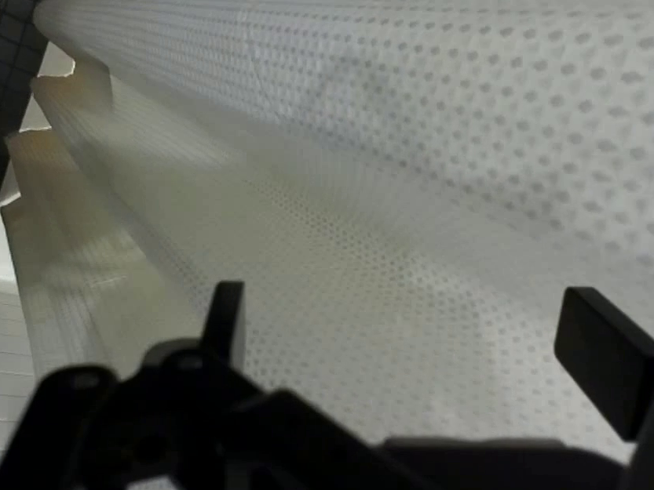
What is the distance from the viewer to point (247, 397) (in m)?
0.101

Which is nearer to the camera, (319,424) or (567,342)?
(319,424)

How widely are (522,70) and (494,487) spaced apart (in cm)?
14.7

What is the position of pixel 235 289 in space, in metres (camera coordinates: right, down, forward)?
(-0.024, 0.012, 0.147)

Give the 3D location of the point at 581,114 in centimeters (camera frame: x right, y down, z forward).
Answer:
(7.6, -3.9, 17.8)

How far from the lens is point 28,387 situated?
1.037 m

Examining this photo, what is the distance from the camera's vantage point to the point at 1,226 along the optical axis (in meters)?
1.318

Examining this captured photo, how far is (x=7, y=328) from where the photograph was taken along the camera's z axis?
3.966ft

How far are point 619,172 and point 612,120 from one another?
0.050 ft

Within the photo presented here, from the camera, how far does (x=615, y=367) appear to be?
137 mm

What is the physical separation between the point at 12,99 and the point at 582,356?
137.6cm

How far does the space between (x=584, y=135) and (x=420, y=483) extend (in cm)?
13.7

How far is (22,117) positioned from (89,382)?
4.483 ft

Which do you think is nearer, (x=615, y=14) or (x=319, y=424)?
(x=319, y=424)

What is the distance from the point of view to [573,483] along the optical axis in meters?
0.089

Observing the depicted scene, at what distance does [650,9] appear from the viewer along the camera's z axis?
0.166 m

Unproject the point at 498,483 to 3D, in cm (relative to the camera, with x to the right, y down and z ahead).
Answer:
(2.5, 3.6, 8.8)

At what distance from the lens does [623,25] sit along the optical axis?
0.556 ft

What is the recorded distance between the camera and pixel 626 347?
0.132m
